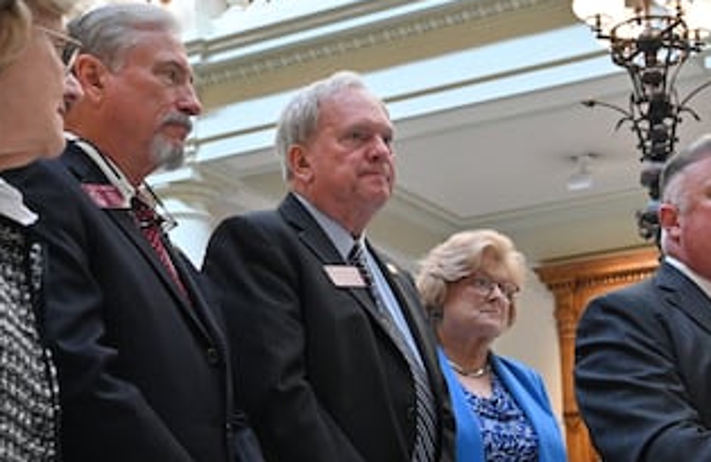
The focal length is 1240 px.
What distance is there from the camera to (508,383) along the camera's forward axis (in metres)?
2.93

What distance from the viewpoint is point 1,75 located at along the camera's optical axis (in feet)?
4.65

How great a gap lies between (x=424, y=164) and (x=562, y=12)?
2156 millimetres

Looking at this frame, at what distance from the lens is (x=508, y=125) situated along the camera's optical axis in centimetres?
824

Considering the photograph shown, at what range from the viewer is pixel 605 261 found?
10051 mm

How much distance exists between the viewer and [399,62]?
304 inches

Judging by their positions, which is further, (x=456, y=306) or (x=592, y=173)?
(x=592, y=173)

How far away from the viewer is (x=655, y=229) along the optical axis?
15.9ft

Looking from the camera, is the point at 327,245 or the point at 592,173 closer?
the point at 327,245

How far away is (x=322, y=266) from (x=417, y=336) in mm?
270

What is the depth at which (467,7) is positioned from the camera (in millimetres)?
7378

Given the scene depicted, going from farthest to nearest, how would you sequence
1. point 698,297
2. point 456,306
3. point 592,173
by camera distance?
1. point 592,173
2. point 456,306
3. point 698,297

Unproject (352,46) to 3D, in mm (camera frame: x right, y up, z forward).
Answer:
(-18, 1156, 7846)

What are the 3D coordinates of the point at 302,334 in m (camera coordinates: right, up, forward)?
(-0.09, -0.18, 2.13)

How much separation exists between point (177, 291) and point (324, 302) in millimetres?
361

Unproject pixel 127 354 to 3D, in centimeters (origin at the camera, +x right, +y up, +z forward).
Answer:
(-32, -18, 177)

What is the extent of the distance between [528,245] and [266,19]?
3424 millimetres

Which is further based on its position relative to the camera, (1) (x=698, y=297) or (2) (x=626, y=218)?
(2) (x=626, y=218)

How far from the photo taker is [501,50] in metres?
7.33

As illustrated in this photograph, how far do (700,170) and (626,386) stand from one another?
1.60 ft

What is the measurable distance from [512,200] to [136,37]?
26.7ft

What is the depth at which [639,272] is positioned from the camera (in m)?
9.88

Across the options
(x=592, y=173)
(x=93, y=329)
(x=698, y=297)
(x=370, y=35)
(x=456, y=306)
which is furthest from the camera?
(x=592, y=173)
